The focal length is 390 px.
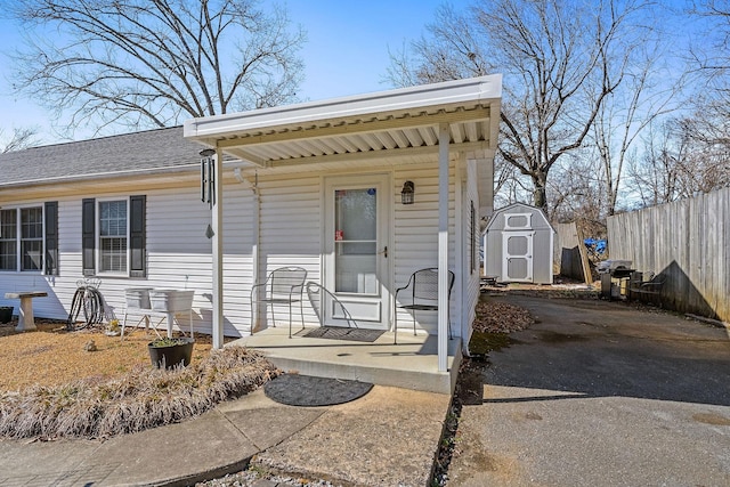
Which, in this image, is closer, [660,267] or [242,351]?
[242,351]

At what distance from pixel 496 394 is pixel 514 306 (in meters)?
5.42

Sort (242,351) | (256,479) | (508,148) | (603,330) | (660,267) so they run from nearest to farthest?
(256,479)
(242,351)
(603,330)
(660,267)
(508,148)

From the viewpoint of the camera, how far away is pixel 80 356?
15.3 feet

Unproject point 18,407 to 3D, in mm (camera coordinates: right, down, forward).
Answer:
(-2506, 1189, 2811)

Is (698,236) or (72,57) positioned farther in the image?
(72,57)

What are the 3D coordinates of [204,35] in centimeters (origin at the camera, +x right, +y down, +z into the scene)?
(-650, -843, 1576)

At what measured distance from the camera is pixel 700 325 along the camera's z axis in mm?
6500

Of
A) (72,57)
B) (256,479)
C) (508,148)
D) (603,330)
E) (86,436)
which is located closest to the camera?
(256,479)

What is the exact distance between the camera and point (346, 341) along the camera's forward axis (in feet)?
14.5

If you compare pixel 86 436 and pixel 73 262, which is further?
pixel 73 262

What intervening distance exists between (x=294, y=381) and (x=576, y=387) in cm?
271

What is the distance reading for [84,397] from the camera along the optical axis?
9.75 ft

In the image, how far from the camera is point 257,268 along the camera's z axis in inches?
214

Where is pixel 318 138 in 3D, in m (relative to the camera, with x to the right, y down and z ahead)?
(-0.44, -1.01, 3.72)

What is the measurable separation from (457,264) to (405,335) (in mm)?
1065

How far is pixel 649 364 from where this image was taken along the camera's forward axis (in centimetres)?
445

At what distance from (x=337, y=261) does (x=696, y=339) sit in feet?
17.4

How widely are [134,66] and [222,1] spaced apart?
4282mm

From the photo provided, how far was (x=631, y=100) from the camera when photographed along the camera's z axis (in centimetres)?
1705

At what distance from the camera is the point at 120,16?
533 inches

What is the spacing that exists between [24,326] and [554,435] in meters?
7.67

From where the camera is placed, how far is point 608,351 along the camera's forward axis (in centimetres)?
500
